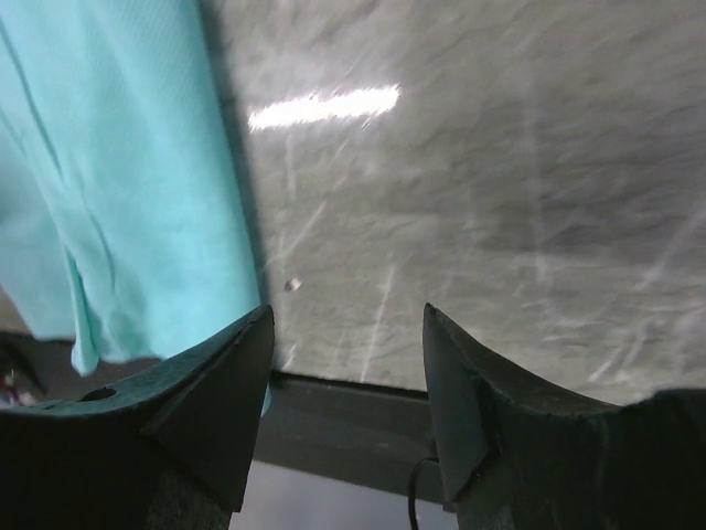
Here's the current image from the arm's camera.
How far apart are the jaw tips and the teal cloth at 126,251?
The gap is 14.8 cm.
